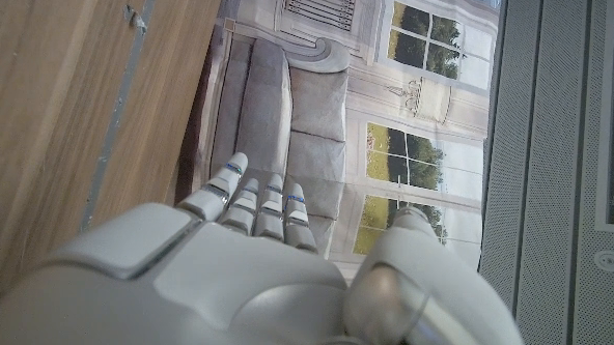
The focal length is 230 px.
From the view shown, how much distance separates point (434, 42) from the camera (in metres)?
0.712

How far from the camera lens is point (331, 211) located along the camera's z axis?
22.98 inches

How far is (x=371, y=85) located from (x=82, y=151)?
629 millimetres

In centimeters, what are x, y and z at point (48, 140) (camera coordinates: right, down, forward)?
(-20.7, -2.3, 19.3)

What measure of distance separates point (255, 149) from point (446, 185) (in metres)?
0.547

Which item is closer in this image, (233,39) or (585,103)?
(233,39)

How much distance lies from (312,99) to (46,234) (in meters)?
0.523

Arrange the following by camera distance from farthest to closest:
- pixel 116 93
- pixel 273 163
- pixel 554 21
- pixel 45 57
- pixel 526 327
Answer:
1. pixel 554 21
2. pixel 526 327
3. pixel 273 163
4. pixel 116 93
5. pixel 45 57

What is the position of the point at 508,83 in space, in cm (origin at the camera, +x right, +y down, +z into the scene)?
(112.2, -45.5, 127.5)

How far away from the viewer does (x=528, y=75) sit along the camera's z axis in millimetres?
1215

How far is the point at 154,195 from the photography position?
435 millimetres

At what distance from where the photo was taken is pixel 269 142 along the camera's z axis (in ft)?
1.816

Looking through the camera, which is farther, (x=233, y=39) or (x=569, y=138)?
(x=569, y=138)

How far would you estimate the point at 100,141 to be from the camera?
256 mm

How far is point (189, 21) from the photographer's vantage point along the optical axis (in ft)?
1.406

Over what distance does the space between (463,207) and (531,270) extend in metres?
0.774

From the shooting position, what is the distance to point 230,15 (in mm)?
585

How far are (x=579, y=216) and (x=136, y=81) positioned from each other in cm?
156.3

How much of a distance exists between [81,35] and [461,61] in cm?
88.0

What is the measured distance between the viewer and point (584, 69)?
1.051 m

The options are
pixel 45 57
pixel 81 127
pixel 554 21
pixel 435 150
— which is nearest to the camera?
pixel 45 57

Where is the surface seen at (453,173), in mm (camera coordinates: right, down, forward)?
(440, 4, 678)

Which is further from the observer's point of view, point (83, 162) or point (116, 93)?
point (116, 93)
